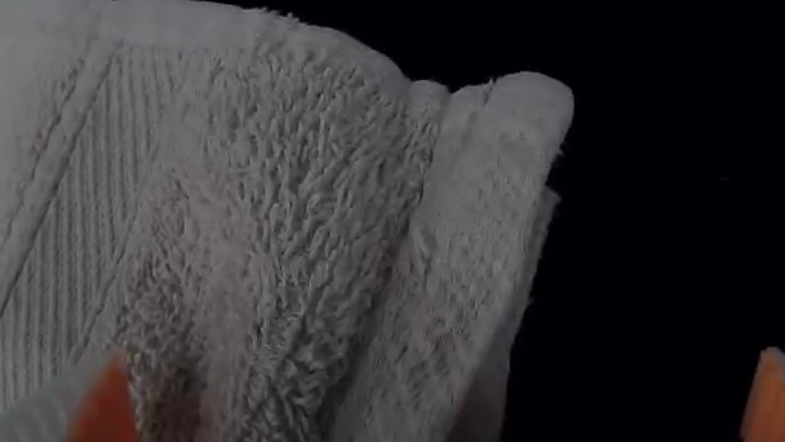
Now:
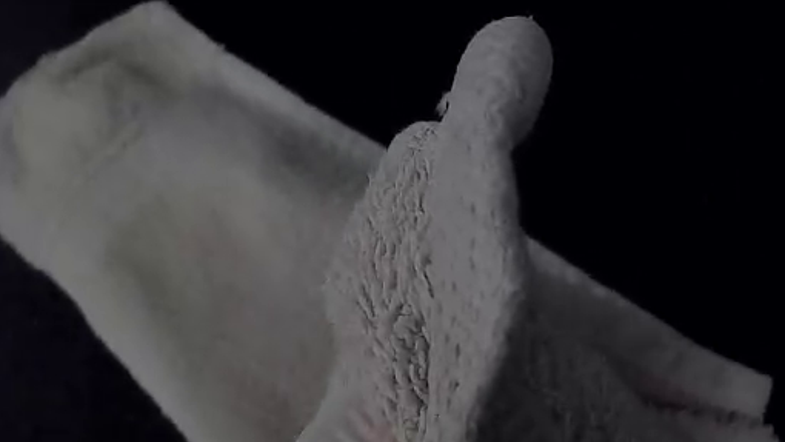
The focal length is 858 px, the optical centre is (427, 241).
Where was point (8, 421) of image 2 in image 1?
out of view
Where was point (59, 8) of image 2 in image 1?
out of view
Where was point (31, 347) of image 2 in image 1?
out of view
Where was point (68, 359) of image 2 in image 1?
out of view
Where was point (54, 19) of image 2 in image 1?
out of view
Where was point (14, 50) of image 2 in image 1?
out of view
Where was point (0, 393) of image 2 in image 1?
out of view
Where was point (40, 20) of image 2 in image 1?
out of view
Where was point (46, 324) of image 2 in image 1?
out of view
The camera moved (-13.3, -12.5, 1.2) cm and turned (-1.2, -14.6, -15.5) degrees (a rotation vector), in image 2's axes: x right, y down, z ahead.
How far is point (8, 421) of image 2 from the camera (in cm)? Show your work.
Same point in image 1: out of view, so can't triangulate
Estimated depth ≈ 30.0 cm
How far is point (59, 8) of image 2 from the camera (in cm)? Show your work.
Same point in image 1: out of view, so can't triangulate
Estimated depth ≈ 34.8 cm
